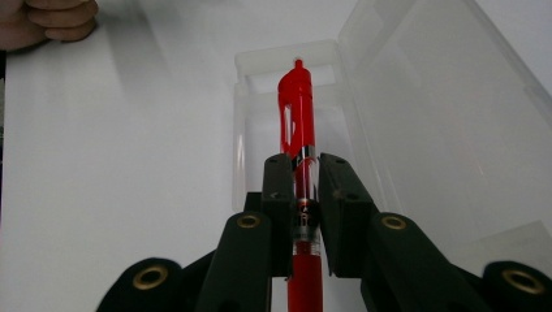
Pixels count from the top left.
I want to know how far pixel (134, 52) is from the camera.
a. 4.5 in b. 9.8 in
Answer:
b. 9.8 in
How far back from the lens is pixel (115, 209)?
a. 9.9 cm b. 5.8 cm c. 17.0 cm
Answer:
c. 17.0 cm
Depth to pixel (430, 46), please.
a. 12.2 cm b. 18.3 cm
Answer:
a. 12.2 cm
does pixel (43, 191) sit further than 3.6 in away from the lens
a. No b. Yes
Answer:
b. Yes
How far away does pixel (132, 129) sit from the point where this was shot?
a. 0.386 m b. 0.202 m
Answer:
b. 0.202 m
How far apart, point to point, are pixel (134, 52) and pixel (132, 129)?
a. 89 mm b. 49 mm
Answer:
a. 89 mm
